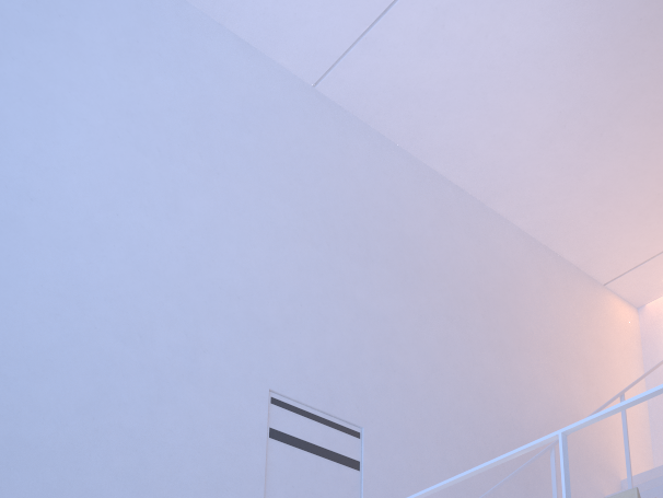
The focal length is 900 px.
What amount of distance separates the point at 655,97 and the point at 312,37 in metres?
1.25

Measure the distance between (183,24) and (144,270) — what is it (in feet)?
3.14

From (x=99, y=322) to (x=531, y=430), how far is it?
1.82m

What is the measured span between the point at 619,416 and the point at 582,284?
642 mm

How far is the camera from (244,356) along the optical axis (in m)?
2.78

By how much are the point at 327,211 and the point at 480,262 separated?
804 mm

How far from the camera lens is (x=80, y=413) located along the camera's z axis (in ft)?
7.63

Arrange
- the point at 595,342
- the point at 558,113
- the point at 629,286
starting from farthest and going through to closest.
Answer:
the point at 629,286
the point at 595,342
the point at 558,113

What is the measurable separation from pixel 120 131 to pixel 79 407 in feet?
2.97

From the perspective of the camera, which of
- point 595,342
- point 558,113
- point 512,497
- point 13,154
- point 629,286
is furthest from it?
point 629,286

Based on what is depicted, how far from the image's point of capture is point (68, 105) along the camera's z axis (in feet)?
9.29

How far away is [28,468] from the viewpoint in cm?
216

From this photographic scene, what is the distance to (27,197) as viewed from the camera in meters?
2.58

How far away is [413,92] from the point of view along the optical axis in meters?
3.63

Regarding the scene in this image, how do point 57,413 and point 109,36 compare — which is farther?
point 109,36

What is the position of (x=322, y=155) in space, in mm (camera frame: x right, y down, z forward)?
(-30, -296, 3481)

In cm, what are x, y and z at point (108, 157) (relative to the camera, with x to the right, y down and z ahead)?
(-63, -23, 283)

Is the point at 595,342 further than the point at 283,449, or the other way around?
the point at 595,342

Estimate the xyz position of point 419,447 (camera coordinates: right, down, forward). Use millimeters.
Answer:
(302, 652, 3085)

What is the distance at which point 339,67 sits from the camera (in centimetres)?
356

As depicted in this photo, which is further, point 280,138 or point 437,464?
point 280,138

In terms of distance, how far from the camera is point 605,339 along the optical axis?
4.24m

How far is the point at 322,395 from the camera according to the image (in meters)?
2.91
